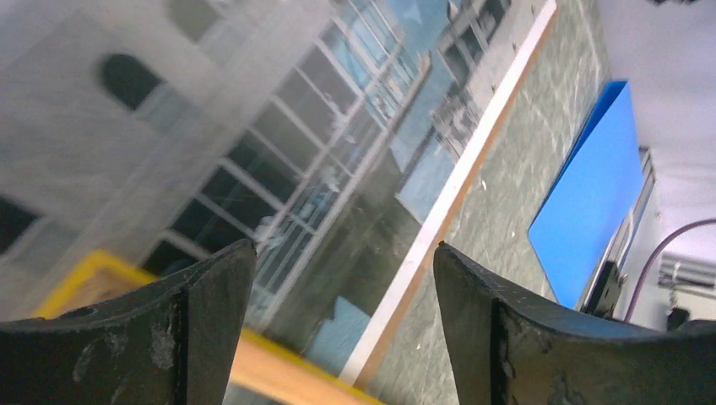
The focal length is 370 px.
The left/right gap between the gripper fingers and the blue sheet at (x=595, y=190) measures 0.27 metres to the right.
